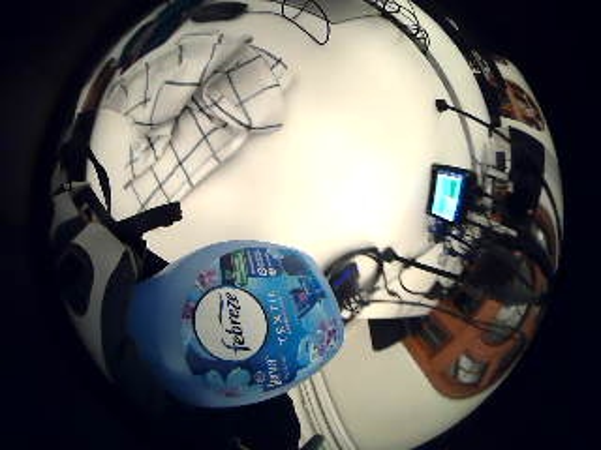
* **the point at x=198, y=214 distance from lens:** 6.8 inches
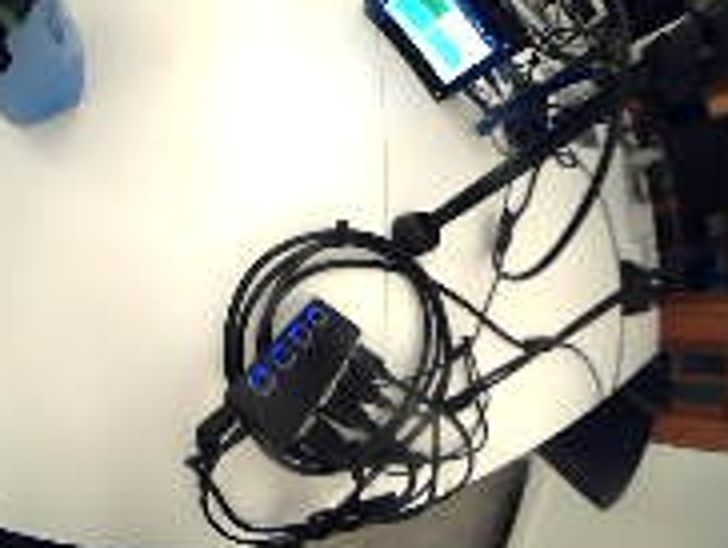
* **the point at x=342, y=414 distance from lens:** 6.6 inches
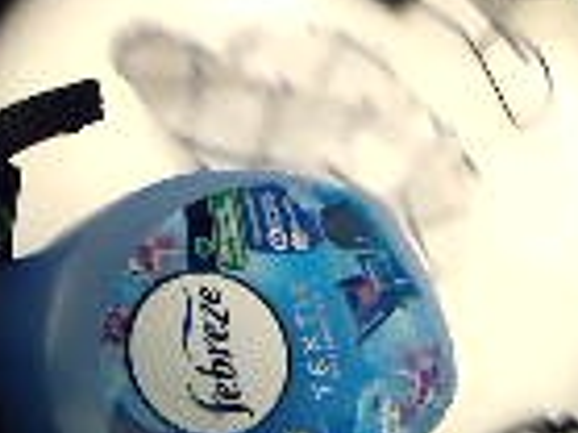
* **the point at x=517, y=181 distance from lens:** 10.5 inches
